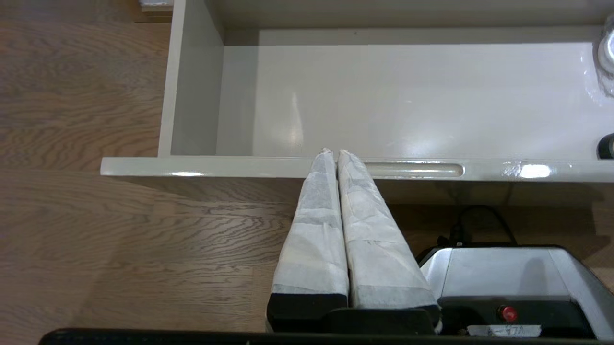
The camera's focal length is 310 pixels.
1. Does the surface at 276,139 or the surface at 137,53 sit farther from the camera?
surface at 137,53
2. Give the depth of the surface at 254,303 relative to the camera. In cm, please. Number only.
84.7
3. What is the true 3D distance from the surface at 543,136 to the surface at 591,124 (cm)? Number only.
7.9
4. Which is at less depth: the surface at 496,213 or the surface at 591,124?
surface at 591,124
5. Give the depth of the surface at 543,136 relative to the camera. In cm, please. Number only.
50.2
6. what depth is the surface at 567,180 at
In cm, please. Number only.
29.7
